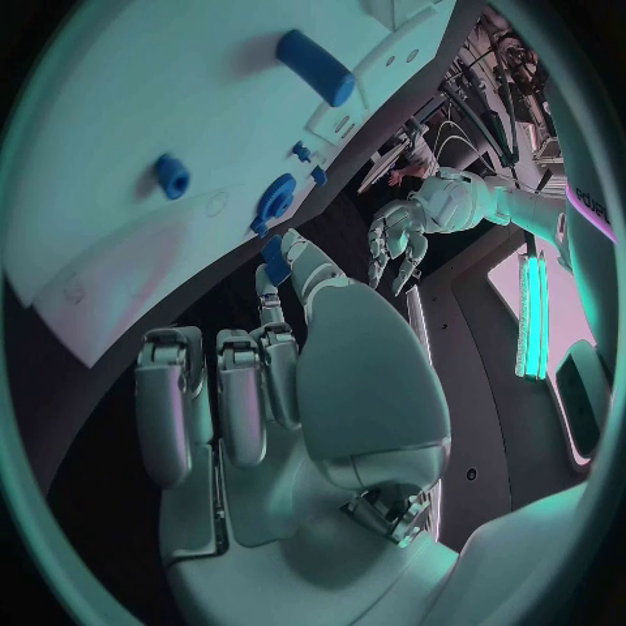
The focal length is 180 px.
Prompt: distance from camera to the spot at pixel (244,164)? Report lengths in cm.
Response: ~12.1 cm

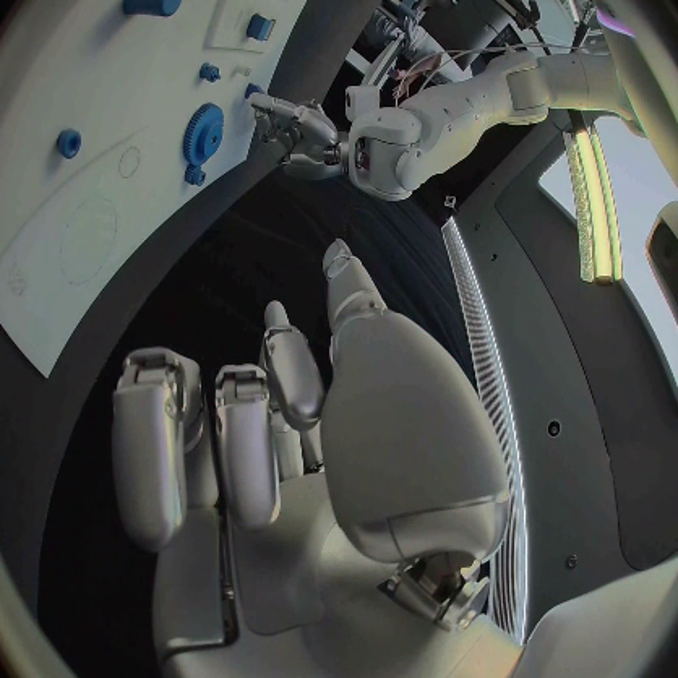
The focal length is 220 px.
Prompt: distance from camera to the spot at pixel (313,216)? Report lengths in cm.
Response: ~104.3 cm

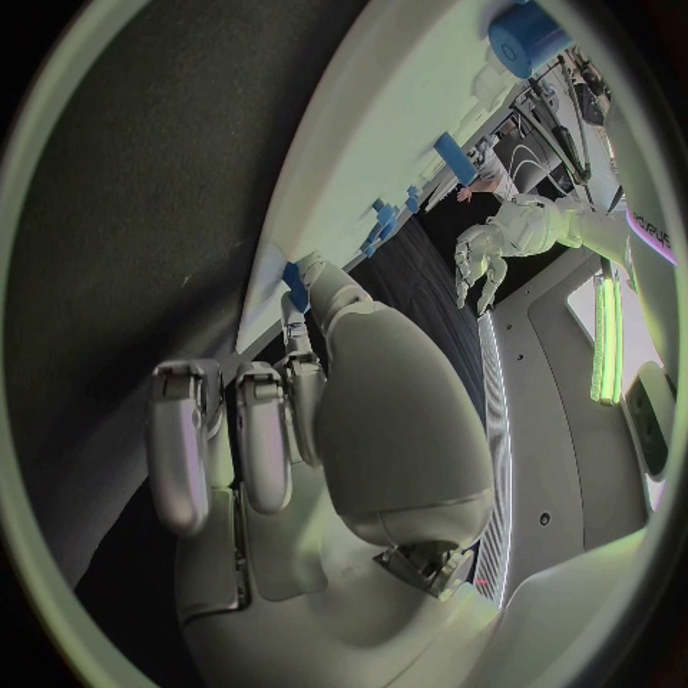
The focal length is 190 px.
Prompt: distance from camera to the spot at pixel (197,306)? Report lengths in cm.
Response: ~8.4 cm

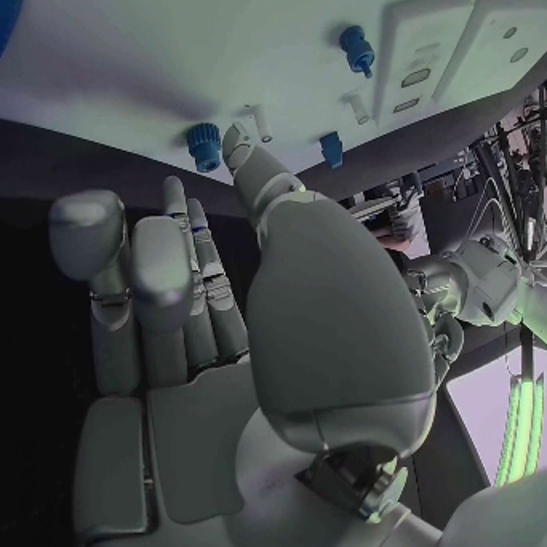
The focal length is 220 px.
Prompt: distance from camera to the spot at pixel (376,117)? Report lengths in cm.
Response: ~16.7 cm

